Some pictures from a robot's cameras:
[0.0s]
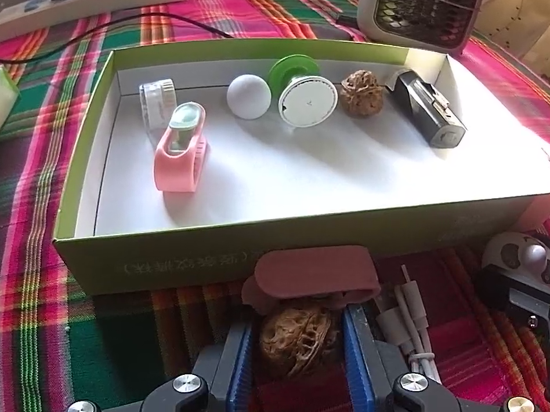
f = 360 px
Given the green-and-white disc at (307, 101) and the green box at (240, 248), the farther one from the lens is the green-and-white disc.
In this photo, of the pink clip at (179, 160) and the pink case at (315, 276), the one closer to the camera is the pink case.
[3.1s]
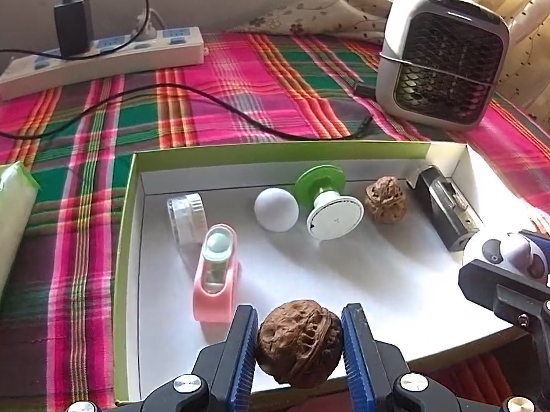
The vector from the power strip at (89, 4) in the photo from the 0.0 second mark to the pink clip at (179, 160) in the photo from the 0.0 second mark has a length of 32.1 centimeters.
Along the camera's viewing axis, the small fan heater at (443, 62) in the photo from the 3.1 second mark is 27.8 centimeters out.
